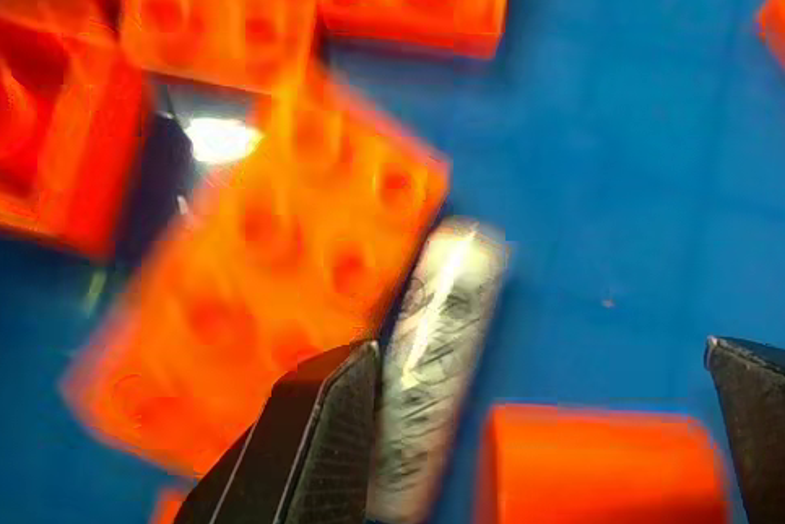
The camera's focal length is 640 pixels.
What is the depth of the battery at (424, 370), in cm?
10.8
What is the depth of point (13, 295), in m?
0.102
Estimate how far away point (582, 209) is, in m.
0.119
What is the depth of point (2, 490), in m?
0.099
